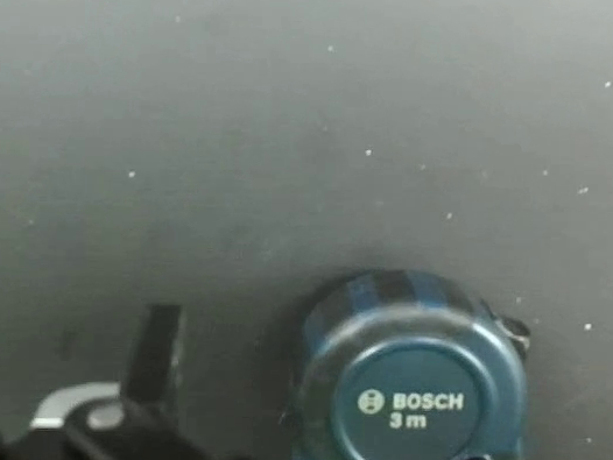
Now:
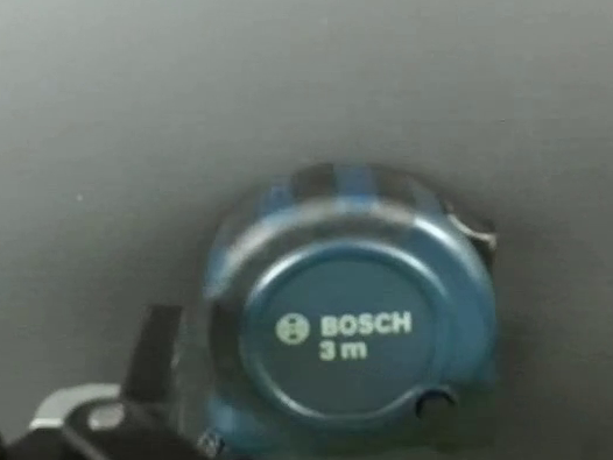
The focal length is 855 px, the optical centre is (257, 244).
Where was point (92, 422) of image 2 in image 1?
on the gripper
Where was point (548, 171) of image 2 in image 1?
[73, 83]
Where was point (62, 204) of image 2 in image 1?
out of view
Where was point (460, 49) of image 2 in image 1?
out of view
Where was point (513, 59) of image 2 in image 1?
out of view
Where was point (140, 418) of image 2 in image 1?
on the gripper
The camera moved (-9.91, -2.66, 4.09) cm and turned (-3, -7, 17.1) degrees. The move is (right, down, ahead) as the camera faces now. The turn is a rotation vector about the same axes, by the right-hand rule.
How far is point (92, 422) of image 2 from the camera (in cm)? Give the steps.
Same point in image 1: it moves with the camera, so can't triangulate
Depth ≈ 11.3 cm
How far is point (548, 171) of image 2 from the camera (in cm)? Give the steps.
Same point in image 1: (73, 83)
Lens distortion: small
Without the rotation = (73, 83) rotated by (3, 7, -17.1) degrees = (132, 86)
Shift in x = 132 − 548 = -416 px
Pixels from centre = 132 − 257 = -125 px
Depth = (focal length × move right − pixels from centre × move ahead) / shift = (855 × (-9.91) − (-125) × 4.09) / (-416) = (-8473.05 − (-511.25)) / (-416) = -7961.8 / (-416) = 19.1 cm
